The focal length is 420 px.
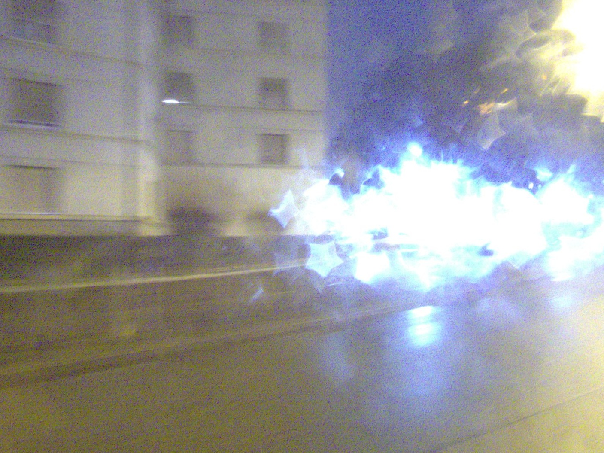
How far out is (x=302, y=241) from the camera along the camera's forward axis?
54.2ft

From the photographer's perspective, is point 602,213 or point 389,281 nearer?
point 389,281

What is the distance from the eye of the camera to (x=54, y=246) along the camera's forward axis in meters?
9.60

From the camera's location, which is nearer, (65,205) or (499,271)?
(499,271)

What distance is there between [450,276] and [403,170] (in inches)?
1310

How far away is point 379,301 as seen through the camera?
8.17 m

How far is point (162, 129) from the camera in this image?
73.5 feet

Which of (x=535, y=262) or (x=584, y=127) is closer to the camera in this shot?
(x=535, y=262)

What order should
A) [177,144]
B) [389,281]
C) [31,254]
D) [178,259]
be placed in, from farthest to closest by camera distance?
[177,144]
[178,259]
[389,281]
[31,254]

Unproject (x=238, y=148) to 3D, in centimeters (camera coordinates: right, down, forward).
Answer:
(-349, -411, 2304)

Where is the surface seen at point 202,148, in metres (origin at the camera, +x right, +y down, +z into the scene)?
(-5.39, -4.02, 22.68)

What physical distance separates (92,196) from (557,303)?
50.6 feet

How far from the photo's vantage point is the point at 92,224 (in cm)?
1612

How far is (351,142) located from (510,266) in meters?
30.4

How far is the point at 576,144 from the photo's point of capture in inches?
1206

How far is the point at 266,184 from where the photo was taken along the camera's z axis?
917 inches

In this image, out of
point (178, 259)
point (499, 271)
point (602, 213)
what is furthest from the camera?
point (602, 213)

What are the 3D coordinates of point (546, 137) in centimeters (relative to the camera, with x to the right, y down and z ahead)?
(1795, -632, 3139)

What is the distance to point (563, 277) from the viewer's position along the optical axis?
11782 millimetres

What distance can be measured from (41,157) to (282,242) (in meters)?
9.34

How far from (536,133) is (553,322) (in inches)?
1144

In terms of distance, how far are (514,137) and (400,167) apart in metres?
19.0

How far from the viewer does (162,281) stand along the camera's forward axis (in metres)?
10.9
